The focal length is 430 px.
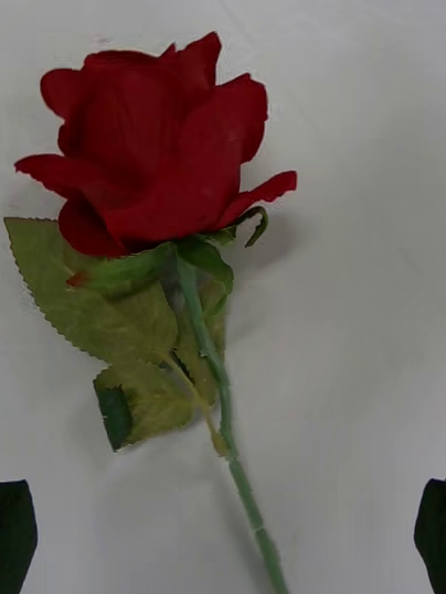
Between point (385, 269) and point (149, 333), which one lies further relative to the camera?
point (385, 269)

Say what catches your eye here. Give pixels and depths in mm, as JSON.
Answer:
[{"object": "leaf", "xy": [98, 302], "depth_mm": 165}]

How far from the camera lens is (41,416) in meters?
0.163

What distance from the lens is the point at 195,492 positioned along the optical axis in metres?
0.177

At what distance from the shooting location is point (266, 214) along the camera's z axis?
0.590 feet

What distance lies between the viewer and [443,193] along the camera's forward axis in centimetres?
23.3

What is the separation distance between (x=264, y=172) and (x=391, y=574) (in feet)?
0.636

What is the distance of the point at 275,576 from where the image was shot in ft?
0.593

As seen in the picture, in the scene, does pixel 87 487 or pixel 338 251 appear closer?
pixel 87 487

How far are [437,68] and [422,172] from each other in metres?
0.069

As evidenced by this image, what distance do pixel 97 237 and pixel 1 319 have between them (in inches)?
1.97

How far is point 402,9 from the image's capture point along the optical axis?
24.0 centimetres

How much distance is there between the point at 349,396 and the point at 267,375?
0.042 m

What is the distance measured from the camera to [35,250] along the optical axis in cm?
16.0

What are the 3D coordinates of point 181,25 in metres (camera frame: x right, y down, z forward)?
(-0.019, -0.128, 0.197)

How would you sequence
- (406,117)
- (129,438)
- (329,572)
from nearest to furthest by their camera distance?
(129,438) → (329,572) → (406,117)

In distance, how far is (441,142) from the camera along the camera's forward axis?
237mm

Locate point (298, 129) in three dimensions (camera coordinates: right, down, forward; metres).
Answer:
(0.037, -0.083, 0.210)
